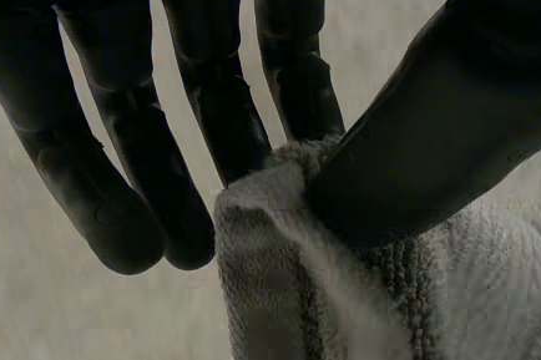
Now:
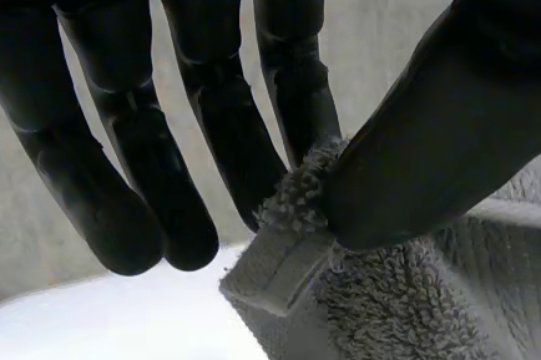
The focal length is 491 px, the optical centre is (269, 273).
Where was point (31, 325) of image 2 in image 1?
out of view
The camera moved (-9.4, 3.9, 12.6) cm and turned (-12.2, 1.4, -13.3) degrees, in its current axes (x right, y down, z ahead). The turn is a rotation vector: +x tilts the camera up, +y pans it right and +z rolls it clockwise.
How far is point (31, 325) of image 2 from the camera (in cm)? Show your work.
In image 1: out of view, so can't triangulate
Depth ≈ 53.6 cm
